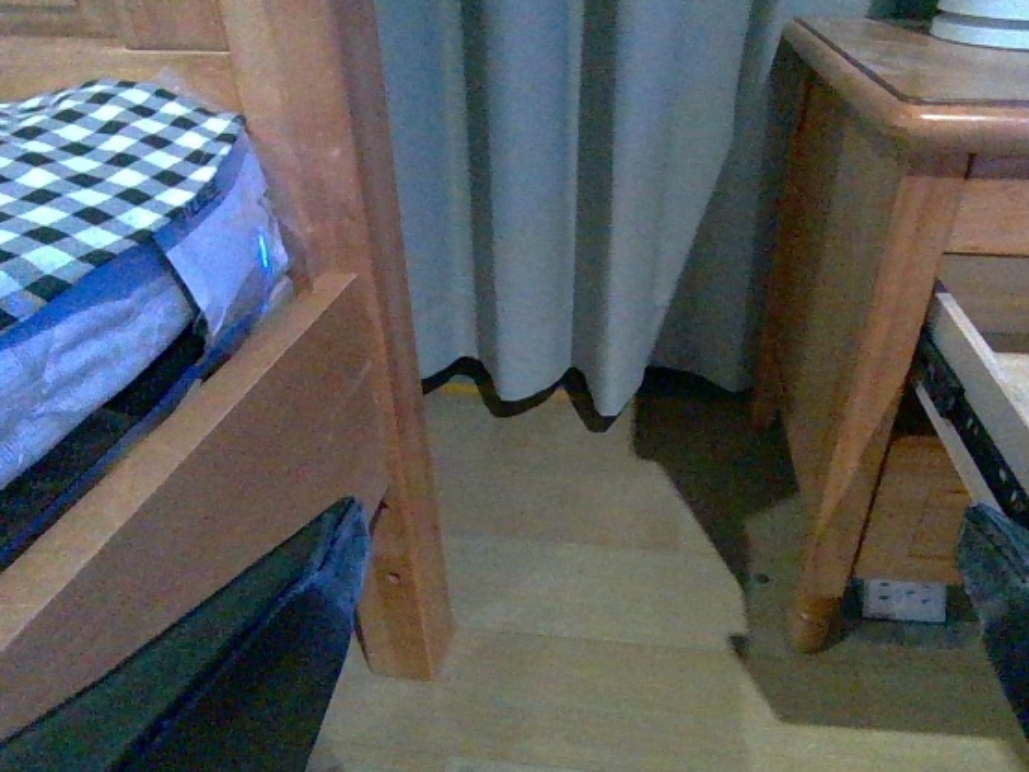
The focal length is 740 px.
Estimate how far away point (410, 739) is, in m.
0.61
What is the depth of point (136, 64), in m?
0.39
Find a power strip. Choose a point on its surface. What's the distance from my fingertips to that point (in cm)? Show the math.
Where the fingertips would meet: at (657, 530), depth ≈ 10.2 cm
Power strip: at (887, 600), depth ≈ 70.5 cm
Ahead = object depth - fingertip depth = 70.5 - 10.2 = 60.3 cm
Right of the fingertips ≈ 27.3 cm
Down from the fingertips ≈ 19.5 cm
Total distance = √(ahead² + right² + down²) = √(60.3² + 27.3² + 19.5²) = 69.0 cm
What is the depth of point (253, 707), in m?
0.07
